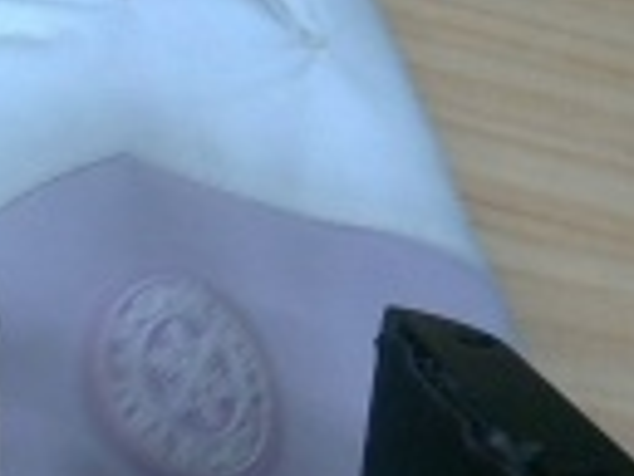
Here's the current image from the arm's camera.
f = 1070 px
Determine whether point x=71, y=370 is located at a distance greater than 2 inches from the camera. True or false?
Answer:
True.
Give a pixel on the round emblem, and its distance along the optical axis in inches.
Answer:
x=189, y=385, 5.2 inches
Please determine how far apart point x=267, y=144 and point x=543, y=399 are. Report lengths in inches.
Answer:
3.1 inches.
